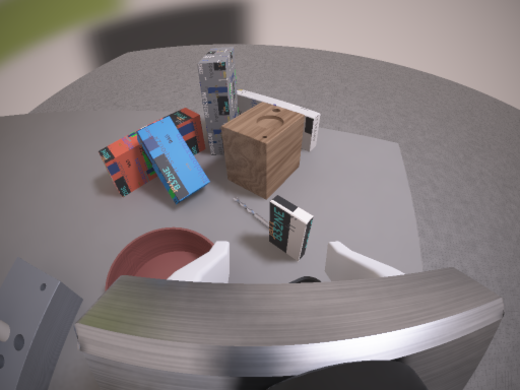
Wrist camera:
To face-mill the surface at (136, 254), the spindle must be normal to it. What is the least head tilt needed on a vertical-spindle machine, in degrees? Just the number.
80
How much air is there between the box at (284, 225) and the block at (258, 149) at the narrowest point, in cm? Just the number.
4.9
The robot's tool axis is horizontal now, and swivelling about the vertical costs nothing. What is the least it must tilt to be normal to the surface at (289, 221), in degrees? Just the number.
0
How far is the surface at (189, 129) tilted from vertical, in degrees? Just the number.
0
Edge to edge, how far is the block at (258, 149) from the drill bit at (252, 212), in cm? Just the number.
1.9
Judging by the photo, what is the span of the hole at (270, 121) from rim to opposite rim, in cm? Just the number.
2.9
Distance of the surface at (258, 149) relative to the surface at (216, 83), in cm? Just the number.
10.1
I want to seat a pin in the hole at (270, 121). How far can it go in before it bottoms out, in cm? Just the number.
0.4
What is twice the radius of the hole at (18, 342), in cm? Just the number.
1.6
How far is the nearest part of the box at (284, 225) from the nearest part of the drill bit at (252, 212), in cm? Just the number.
0.5
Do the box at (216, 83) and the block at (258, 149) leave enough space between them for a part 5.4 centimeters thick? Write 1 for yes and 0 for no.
0
